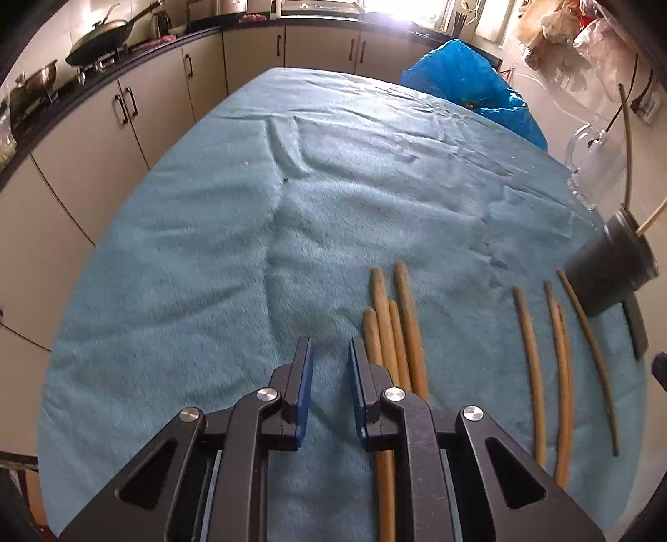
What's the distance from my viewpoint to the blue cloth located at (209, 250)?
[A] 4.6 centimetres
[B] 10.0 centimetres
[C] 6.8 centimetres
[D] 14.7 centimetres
[D]

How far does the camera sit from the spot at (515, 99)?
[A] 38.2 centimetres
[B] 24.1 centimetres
[A]

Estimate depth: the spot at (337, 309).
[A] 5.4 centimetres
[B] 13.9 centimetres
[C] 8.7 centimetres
[B]

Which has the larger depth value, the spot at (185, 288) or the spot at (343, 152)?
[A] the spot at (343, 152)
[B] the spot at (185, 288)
[A]

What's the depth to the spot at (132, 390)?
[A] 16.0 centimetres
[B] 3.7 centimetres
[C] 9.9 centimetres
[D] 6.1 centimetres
[C]

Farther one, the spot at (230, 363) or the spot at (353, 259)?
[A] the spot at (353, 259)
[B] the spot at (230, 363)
[A]

